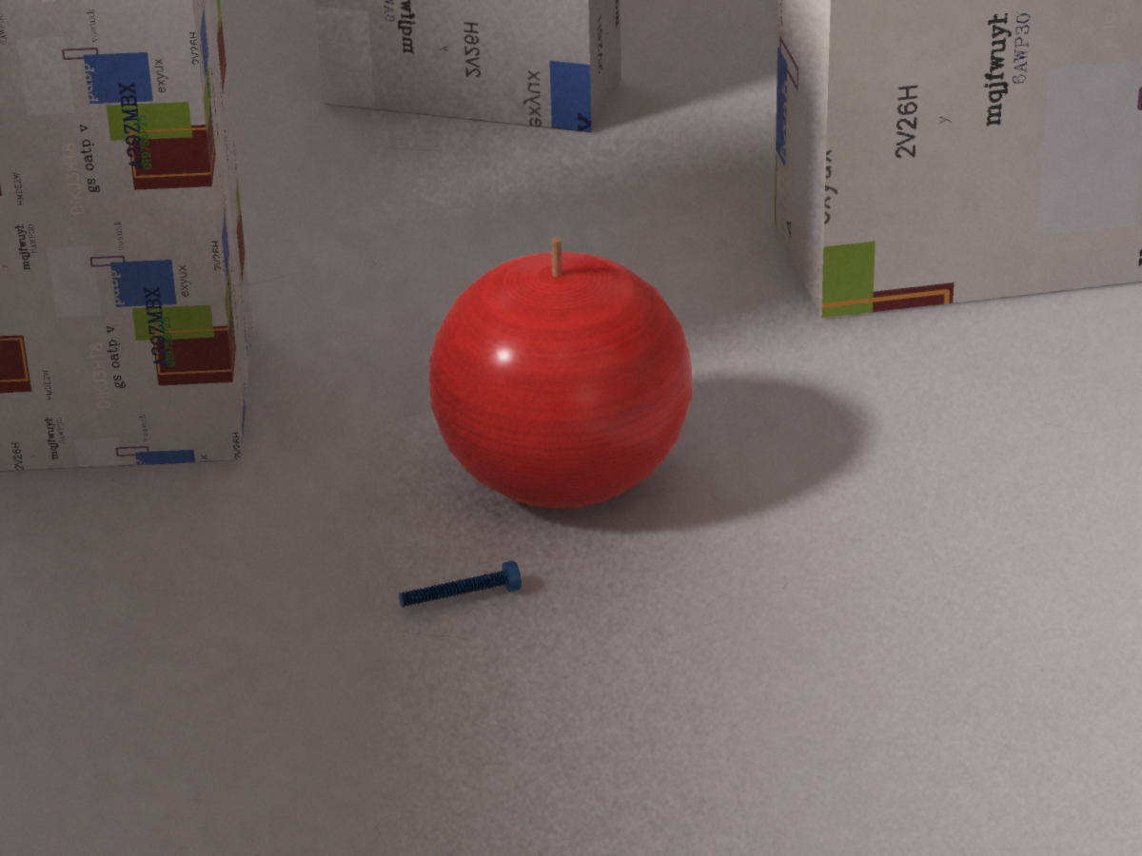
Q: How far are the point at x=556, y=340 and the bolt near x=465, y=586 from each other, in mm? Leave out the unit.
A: 66
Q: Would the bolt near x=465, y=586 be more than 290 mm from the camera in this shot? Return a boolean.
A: True
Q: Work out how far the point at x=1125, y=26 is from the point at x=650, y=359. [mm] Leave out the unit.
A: 179
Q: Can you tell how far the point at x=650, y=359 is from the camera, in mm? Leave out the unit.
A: 717
